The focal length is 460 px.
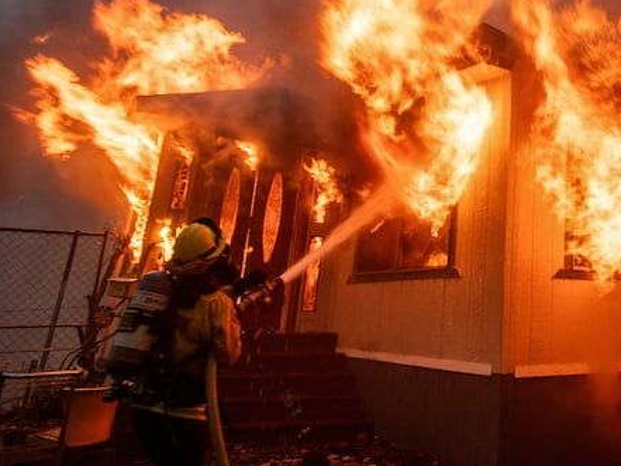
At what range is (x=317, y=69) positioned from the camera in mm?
6128

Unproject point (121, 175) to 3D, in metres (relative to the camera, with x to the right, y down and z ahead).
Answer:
(-3.62, -1.11, 9.19)

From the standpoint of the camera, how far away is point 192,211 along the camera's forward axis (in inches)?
301

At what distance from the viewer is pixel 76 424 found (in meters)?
4.29

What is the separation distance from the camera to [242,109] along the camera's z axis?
7.05 metres

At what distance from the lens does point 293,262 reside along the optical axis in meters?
7.72

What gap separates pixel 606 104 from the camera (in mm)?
5616

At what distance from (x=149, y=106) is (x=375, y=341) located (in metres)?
5.02

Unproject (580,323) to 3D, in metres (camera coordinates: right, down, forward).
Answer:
(3.32, 1.10, 5.49)

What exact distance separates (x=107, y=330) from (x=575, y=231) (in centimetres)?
664

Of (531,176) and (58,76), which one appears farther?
(58,76)

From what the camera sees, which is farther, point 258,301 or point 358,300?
point 358,300

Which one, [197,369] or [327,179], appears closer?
[197,369]

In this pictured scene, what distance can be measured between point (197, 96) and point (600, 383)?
685 cm

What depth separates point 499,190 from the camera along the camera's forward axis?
5.24 m

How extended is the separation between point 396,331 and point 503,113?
10.1ft

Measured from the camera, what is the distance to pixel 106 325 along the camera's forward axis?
19.2 feet

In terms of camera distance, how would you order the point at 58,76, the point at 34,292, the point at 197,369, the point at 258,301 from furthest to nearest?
the point at 34,292 > the point at 58,76 > the point at 258,301 > the point at 197,369

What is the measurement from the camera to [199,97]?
23.8ft

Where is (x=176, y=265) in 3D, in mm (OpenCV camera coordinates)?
(-862, 210, 3064)

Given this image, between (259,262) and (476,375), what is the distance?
394 cm

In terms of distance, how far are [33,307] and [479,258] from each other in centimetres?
965

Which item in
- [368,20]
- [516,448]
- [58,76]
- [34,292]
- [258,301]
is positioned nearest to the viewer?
[258,301]
